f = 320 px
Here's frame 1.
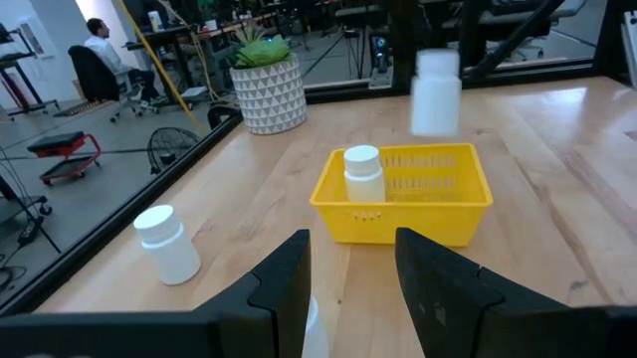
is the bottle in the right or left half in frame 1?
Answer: left
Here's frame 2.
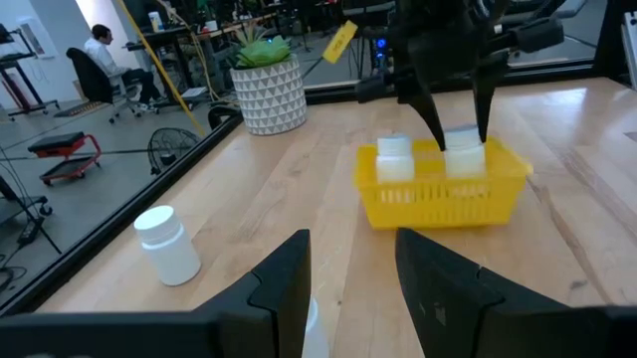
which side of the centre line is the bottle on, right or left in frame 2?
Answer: left
